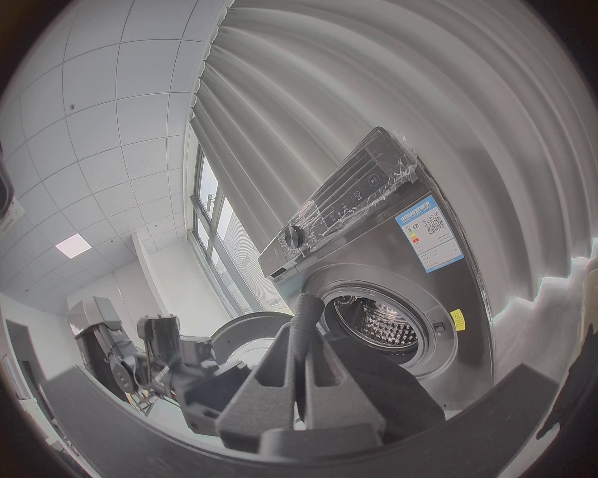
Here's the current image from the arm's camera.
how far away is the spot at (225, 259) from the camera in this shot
About 268.7 centimeters.
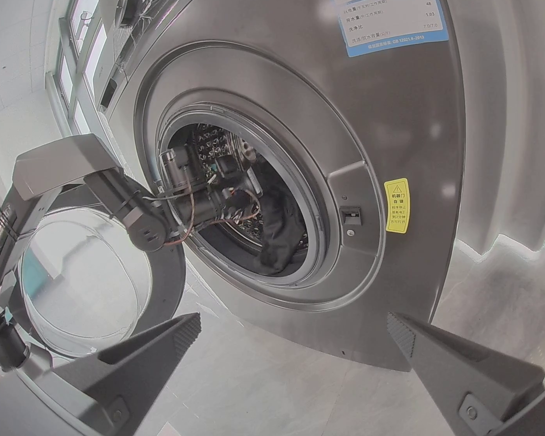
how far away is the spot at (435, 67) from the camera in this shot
About 8.0 centimeters.
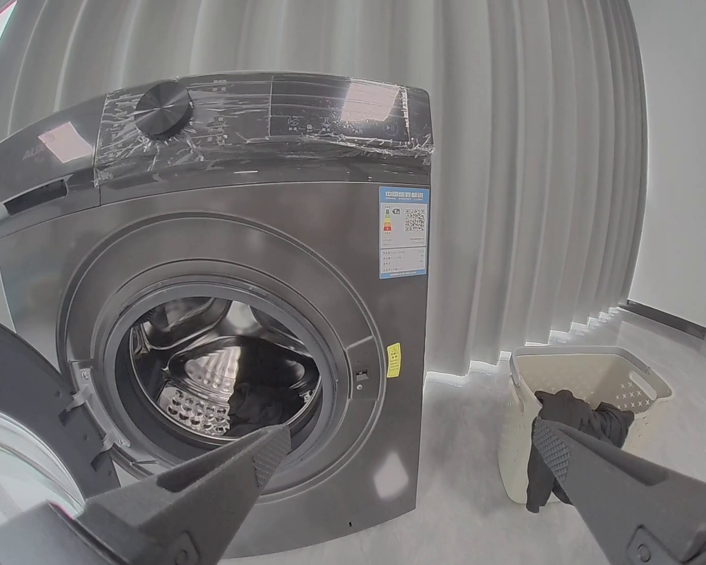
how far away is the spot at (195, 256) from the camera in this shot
About 27.1 centimeters.
